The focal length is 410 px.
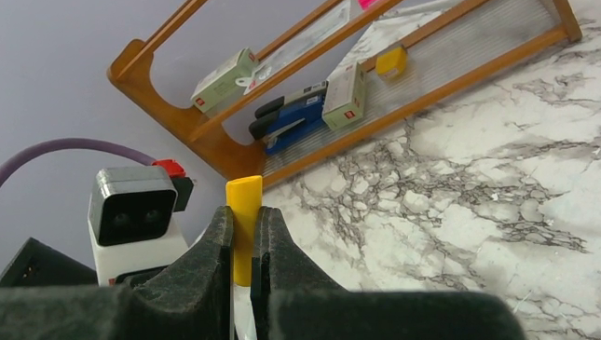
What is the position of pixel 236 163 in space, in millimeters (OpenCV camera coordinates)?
(-109, -11, 673)

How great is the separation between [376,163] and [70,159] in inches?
19.59

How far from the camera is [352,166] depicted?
569 mm

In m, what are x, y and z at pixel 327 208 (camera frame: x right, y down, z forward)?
(0.035, 0.051, 0.545)

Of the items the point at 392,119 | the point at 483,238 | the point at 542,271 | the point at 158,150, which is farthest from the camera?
the point at 158,150

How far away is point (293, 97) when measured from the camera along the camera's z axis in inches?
27.53

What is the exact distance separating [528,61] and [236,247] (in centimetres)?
47.3

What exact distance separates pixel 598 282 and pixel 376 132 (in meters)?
0.330

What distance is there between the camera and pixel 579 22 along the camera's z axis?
1.519 feet

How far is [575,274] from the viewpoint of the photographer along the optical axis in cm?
30.8

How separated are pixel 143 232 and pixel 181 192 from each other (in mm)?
32

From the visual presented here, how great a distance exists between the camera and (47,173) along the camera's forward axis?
0.634 m

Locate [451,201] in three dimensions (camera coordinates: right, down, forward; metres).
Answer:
(0.151, 0.032, 0.420)

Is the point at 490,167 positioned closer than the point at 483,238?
No

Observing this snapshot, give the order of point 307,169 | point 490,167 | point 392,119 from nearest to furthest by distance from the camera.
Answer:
point 490,167 < point 392,119 < point 307,169

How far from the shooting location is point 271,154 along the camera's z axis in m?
0.730

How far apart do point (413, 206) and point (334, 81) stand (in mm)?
289

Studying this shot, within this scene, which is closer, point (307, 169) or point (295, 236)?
point (295, 236)

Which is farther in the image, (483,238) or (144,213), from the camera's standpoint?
(483,238)

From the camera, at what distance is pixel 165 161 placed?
247 mm

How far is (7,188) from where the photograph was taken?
1.998 ft

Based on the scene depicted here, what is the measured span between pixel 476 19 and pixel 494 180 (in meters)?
0.288

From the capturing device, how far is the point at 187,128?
0.613 meters
